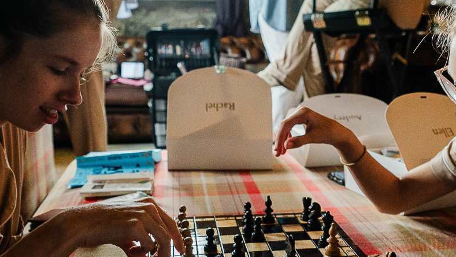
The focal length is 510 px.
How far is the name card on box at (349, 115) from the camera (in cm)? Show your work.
Endpoints: (302, 145), (393, 145)
True span: about 33.2 cm
Span in pixels = 393 - 302 = 91 px
Distance = focal length * true span / span in pixels = 510 * 33.2 / 91 = 186.1 cm
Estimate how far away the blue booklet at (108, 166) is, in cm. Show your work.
Endpoints: (75, 172), (159, 154)
True span: about 28.8 cm
Span in pixels = sqrt((159 - 75)^2 + (172 - 154)^2) = 86 px
Distance = focal length * true span / span in pixels = 510 * 28.8 / 86 = 170.8 cm
